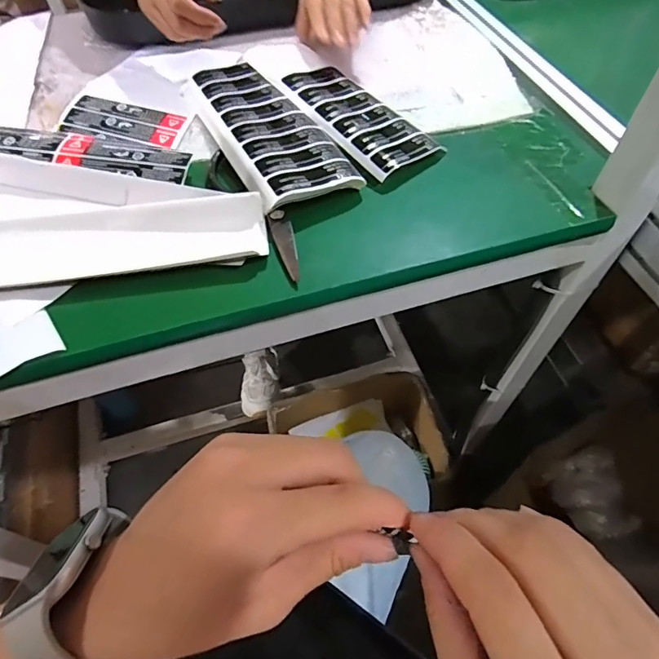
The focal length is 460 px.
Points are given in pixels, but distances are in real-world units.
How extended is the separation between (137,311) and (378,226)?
213 mm

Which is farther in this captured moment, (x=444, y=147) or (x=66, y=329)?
(x=444, y=147)

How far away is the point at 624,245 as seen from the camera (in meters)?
0.46

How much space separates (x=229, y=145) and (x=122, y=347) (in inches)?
8.50

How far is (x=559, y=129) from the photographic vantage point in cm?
48.6

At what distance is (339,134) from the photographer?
1.468 feet

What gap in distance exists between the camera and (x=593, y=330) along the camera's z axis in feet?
3.58

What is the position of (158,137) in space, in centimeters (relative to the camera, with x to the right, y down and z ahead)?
(-17.4, -19.5, 47.1)

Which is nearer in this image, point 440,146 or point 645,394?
point 440,146

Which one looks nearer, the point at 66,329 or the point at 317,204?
the point at 66,329

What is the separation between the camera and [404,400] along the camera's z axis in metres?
1.09

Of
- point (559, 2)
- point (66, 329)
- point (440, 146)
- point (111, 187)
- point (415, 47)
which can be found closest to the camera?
point (66, 329)

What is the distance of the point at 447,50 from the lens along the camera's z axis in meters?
0.56

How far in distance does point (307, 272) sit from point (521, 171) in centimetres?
24.1

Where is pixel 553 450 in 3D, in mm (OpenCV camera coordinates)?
(368, 199, 762)

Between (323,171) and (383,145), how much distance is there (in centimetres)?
7.3

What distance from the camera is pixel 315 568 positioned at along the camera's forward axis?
7.31 inches

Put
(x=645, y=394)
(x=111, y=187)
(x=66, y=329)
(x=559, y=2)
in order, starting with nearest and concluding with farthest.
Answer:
(x=66, y=329) < (x=111, y=187) < (x=559, y=2) < (x=645, y=394)

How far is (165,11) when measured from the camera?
17.96 inches

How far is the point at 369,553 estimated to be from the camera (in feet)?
0.63

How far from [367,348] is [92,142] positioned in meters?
0.92

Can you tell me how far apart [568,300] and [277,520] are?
475 mm

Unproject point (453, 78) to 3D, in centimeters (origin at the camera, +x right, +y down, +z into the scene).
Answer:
(14.1, -28.7, 53.0)
